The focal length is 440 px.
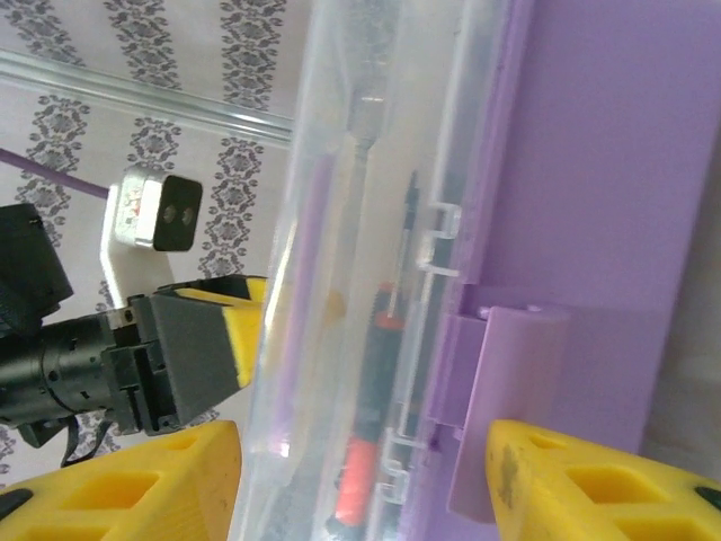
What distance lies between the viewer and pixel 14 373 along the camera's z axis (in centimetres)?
23.7

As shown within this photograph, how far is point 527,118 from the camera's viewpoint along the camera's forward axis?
4.78 inches

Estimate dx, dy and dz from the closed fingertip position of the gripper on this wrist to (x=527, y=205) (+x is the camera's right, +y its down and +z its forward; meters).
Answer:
(0.045, -0.054, 0.028)

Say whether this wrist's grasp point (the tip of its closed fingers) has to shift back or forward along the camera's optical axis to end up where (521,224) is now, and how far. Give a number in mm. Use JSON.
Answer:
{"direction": "forward", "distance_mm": 28}

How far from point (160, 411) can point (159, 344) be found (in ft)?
0.108

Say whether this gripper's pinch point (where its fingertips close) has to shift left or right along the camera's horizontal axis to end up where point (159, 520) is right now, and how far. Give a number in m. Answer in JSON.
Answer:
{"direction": "left", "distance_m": 0.028}

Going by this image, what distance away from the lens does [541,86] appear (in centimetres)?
12.1

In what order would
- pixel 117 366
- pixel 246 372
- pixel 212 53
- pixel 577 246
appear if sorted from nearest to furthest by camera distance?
pixel 577 246, pixel 246 372, pixel 117 366, pixel 212 53

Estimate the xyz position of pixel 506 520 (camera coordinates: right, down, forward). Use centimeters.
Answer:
(2.7, 4.6, 8.2)

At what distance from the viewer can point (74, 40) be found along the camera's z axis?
58.9 cm

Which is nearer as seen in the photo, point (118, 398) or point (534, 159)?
point (534, 159)

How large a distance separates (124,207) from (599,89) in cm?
21.2

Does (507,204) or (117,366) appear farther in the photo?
(117,366)

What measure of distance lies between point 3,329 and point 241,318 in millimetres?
157

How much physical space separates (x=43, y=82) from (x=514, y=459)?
0.831 m

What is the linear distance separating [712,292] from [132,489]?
0.191m

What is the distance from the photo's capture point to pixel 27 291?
23.6 cm

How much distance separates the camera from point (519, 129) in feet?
0.399

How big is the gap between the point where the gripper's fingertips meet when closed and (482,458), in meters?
0.025

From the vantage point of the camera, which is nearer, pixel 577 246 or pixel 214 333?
pixel 577 246

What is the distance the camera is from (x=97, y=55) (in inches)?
24.34

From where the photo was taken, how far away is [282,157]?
0.758 metres

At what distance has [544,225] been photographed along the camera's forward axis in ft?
0.396

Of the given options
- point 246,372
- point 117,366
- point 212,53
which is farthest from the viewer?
point 212,53

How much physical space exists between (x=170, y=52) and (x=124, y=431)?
1.830 ft

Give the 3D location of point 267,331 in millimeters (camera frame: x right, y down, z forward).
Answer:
(-30, 19, 145)

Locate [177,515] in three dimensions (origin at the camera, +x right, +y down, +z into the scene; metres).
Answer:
(-0.027, 0.035, 0.064)
